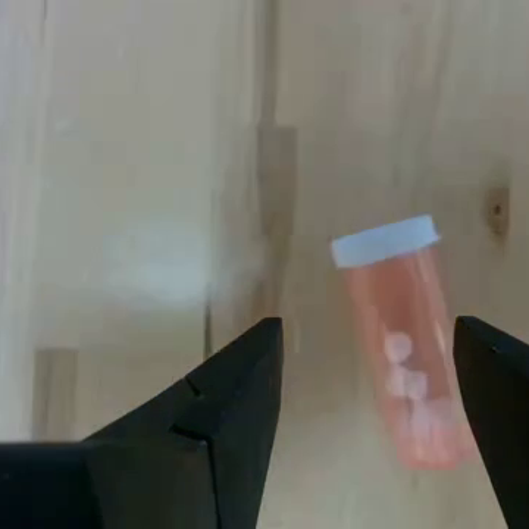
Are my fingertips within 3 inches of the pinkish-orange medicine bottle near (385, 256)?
yes

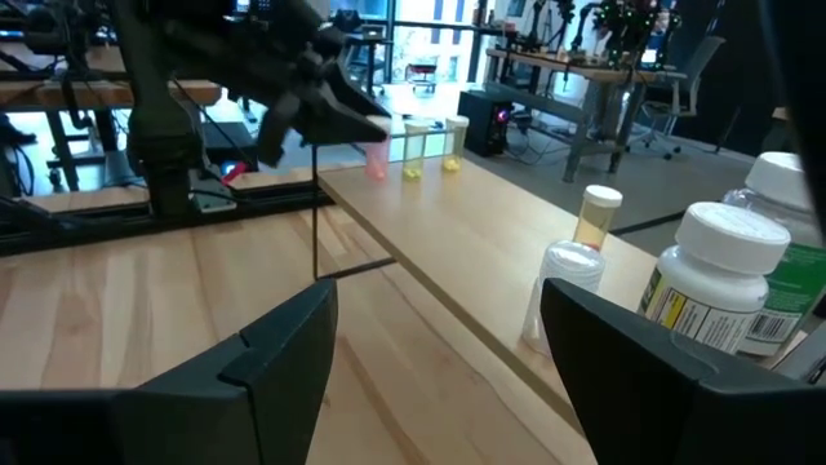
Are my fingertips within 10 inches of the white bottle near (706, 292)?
yes

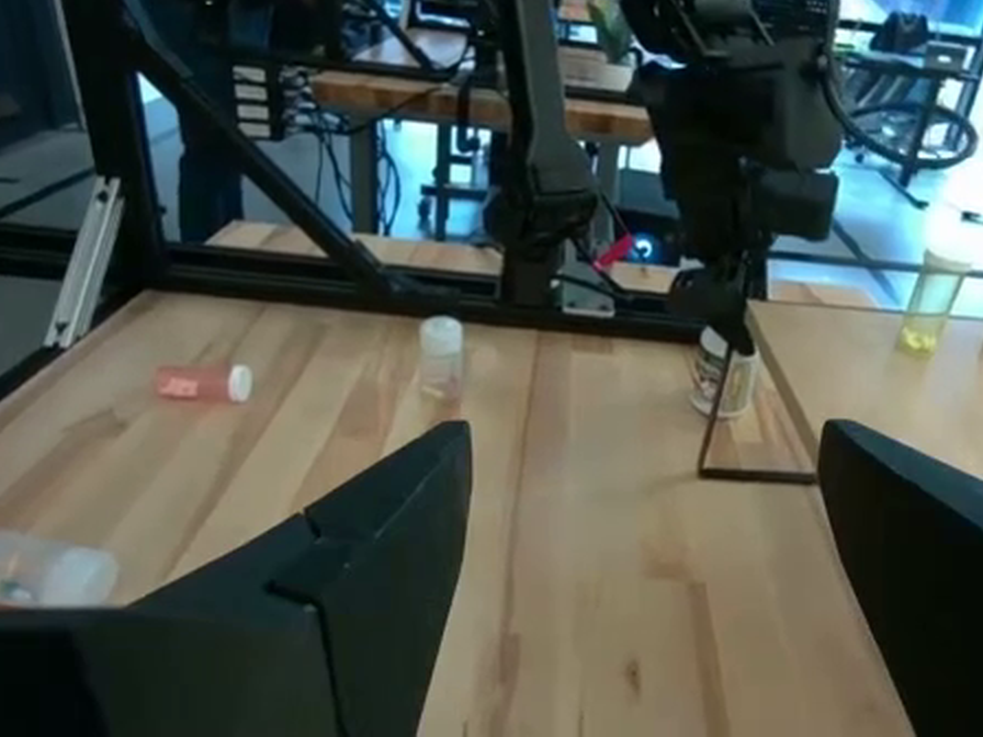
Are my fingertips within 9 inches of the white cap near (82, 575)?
no

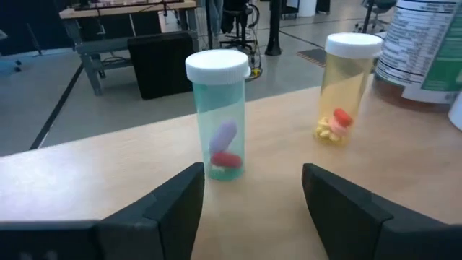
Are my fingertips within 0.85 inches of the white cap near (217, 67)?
no

